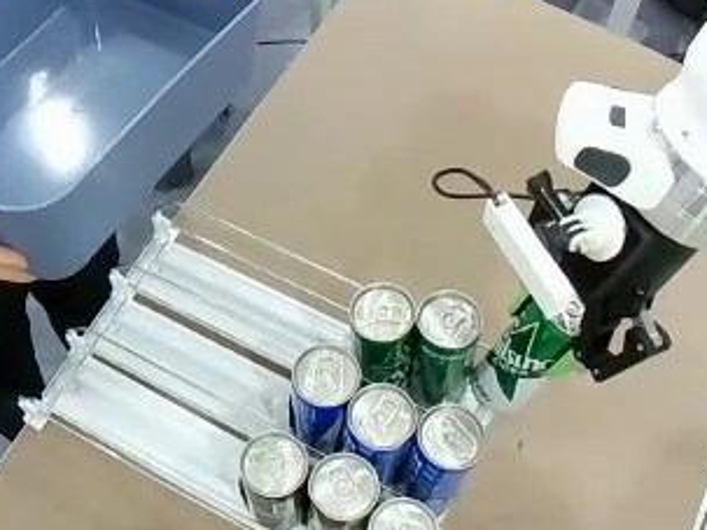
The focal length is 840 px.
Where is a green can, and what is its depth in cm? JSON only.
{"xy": [449, 325], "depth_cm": 62.9}
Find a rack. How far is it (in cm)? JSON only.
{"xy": [173, 379], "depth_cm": 77.7}
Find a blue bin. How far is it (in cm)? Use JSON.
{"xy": [59, 82], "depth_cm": 64.0}
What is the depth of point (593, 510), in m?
0.706
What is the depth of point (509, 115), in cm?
88.8
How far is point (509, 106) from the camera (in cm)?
89.3
